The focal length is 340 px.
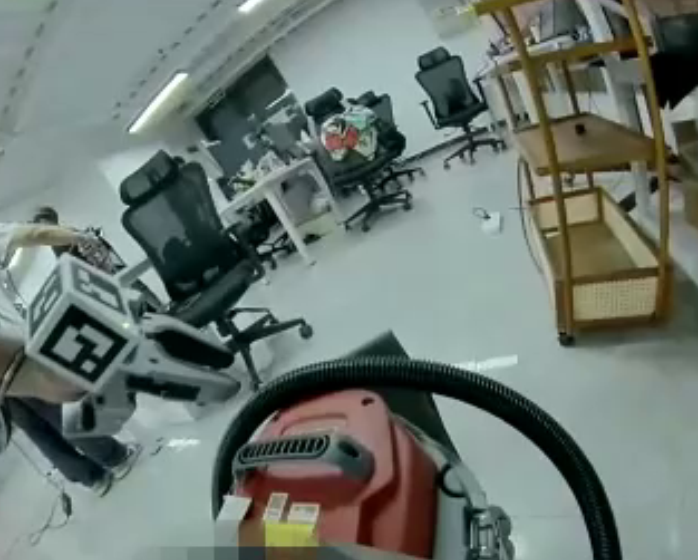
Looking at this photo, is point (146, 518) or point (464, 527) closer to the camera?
point (464, 527)

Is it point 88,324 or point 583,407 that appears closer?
point 88,324

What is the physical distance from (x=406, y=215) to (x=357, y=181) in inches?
21.17

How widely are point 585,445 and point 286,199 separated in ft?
11.199

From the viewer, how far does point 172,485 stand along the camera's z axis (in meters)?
1.018

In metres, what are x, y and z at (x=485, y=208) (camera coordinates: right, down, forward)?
(0.822, -0.449, 2.098)

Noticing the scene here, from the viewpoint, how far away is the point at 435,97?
12.098 ft

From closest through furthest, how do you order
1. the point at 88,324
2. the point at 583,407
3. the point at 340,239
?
1. the point at 88,324
2. the point at 583,407
3. the point at 340,239

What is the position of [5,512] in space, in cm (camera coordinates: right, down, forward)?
(-271.4, 167.9, 139.1)

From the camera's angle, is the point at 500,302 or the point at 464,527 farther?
the point at 500,302

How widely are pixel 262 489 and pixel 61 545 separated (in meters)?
1.663

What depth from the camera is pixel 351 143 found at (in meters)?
2.925

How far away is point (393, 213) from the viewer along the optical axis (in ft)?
10.037

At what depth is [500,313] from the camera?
113.0 cm

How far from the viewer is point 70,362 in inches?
7.62

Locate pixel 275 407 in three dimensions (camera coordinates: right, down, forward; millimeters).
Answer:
(-90, 157, 393)

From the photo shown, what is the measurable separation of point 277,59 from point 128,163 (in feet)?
9.396

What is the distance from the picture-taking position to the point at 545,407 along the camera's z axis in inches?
28.66

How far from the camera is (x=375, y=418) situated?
319mm

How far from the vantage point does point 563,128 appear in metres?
1.063

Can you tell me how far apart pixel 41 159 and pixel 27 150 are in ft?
1.469

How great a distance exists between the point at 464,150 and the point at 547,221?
2635 mm

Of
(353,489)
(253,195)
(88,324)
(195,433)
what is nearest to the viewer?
(88,324)
